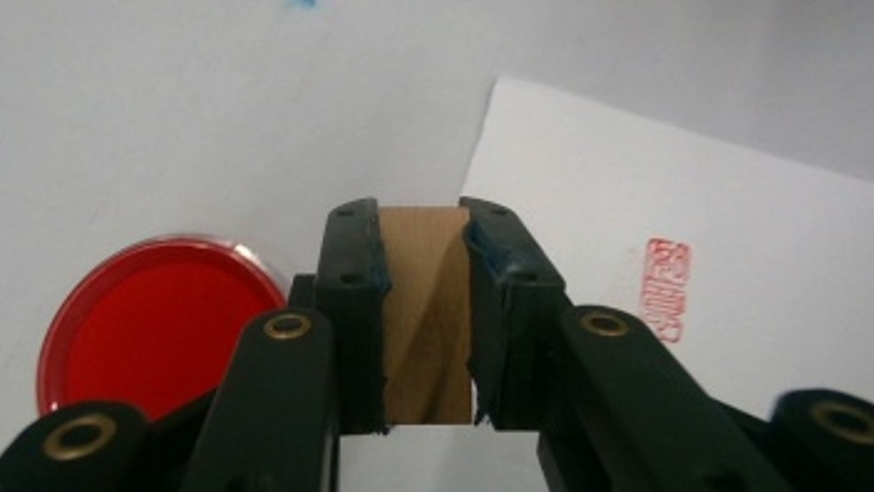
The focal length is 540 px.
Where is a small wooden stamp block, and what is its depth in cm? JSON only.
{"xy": [428, 314], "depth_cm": 9.5}
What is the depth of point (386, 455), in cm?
15.7
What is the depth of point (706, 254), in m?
0.17
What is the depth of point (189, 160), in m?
0.18
